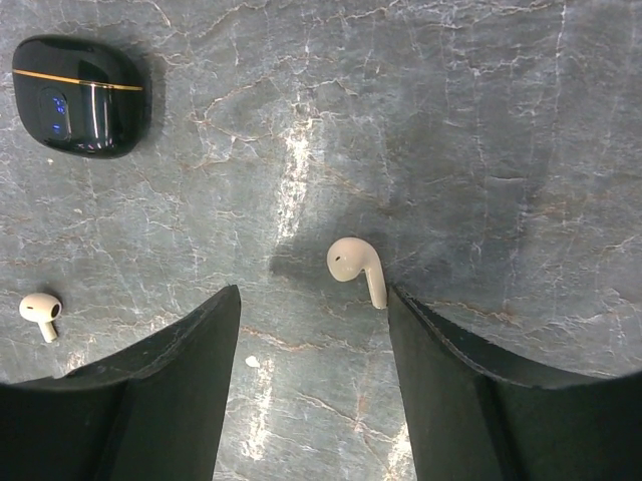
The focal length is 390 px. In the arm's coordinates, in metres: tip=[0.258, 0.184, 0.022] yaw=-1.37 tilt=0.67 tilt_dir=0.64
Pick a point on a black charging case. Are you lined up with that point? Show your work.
Black charging case: pixel (83, 99)
Spot straight below the gripper: (323, 284)
Offset right in the picture ≈ -0.085 m
Offset up in the picture ≈ 0.072 m
Picture right, in the arm's axes = (cos(yaw), sin(yaw)) = (cos(-1.37), sin(-1.37)) = (0.199, -0.980)
Picture up, in the arm's axes = (-sin(yaw), cos(yaw)) = (0.980, 0.199)
Move = offset right · picture right + offset up · picture up = -0.085 · (0.199, -0.980) + 0.072 · (0.980, 0.199) = (0.054, 0.098) m
Goal = tip + move = (0.258, 0.184) + (0.054, 0.098) = (0.312, 0.282) m
Distance to move = √(0.054² + 0.098²) = 0.112 m
Lined up (within 0.02 m)? 0.112 ≥ 0.02, so no
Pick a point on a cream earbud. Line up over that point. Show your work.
Cream earbud: pixel (351, 255)
Spot straight below the gripper: (323, 284)
Offset right in the picture ≈ 0.014 m
Offset up in the picture ≈ 0.017 m
Picture right, in the arm's axes = (cos(yaw), sin(yaw)) = (cos(-1.37), sin(-1.37)) = (0.199, -0.980)
Picture up, in the arm's axes = (-sin(yaw), cos(yaw)) = (0.980, 0.199)
Move = offset right · picture right + offset up · picture up = 0.014 · (0.199, -0.980) + 0.017 · (0.980, 0.199) = (0.019, -0.010) m
Goal = tip + move = (0.258, 0.184) + (0.019, -0.010) = (0.277, 0.174) m
Distance to move = √(0.019² + (-0.010)²) = 0.021 m
Lined up already (within 0.02 m)? 0.021 ≥ 0.02, so no
